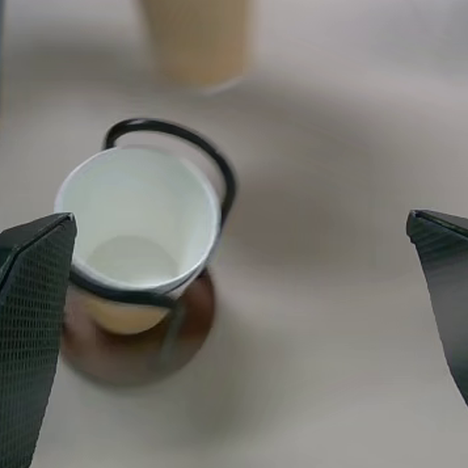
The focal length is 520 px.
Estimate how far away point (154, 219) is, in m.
0.276
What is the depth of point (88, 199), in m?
0.256
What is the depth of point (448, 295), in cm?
8.7
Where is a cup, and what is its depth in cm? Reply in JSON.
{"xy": [150, 213], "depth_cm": 27.4}
